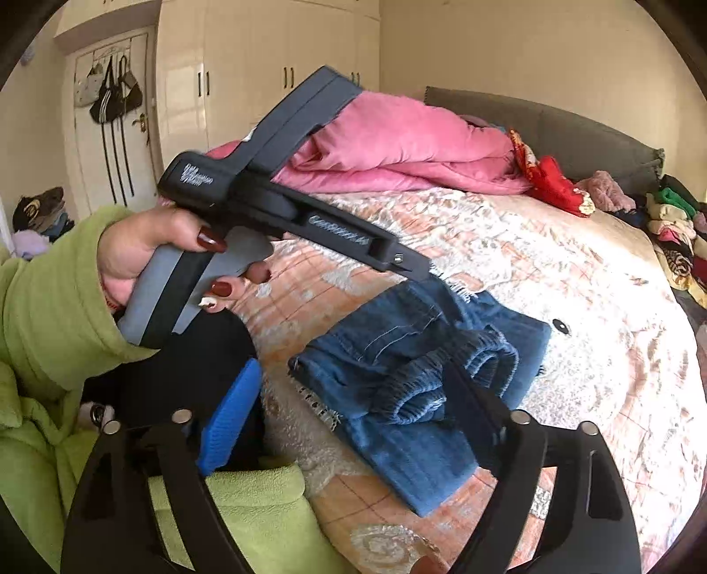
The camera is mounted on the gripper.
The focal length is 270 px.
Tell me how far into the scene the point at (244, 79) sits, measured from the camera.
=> Estimated at 163.5 cm.
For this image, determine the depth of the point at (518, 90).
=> 142.6 cm from the camera.
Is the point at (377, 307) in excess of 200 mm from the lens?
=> yes
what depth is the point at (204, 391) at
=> Close to 22.5 cm.
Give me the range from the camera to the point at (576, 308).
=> Close to 31.7 cm.
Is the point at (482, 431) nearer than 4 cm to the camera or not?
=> no
